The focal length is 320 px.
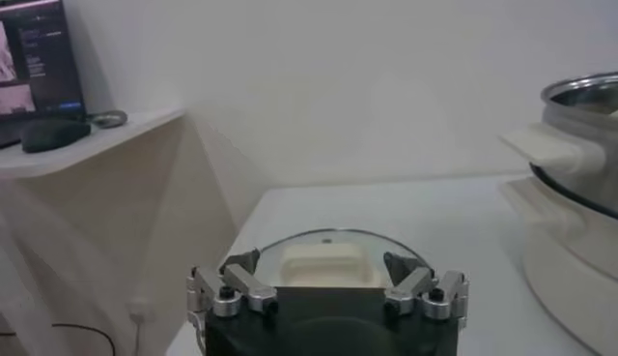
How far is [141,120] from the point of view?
24.16 inches

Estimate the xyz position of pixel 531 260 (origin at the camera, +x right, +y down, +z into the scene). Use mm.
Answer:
(243, 84, 345)

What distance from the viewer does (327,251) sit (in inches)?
15.07

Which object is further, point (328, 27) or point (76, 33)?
point (76, 33)

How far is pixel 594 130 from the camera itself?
0.775 ft

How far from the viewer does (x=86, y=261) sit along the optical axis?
0.966 meters

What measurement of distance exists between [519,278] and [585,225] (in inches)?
5.76

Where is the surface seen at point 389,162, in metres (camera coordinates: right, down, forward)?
(0.168, -0.044, 0.666)

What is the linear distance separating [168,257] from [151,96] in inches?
17.51

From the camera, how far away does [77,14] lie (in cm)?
67.7

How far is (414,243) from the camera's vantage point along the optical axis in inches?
18.52

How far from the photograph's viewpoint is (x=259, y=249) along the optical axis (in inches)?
20.21

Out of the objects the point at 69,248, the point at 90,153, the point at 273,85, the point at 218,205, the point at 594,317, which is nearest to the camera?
the point at 594,317

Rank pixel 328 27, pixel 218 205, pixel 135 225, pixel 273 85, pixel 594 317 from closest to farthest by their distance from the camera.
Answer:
pixel 594 317, pixel 328 27, pixel 273 85, pixel 218 205, pixel 135 225

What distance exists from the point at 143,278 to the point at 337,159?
0.698 meters

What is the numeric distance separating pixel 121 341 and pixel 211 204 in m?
0.689

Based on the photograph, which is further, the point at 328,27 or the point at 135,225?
the point at 135,225

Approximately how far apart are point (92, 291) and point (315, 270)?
3.189ft

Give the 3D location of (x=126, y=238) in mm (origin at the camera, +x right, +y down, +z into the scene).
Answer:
(-519, 155, 897)

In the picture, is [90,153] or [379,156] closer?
[90,153]

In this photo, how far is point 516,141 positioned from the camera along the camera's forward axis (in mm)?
278

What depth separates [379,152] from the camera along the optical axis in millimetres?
663

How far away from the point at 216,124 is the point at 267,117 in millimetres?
122
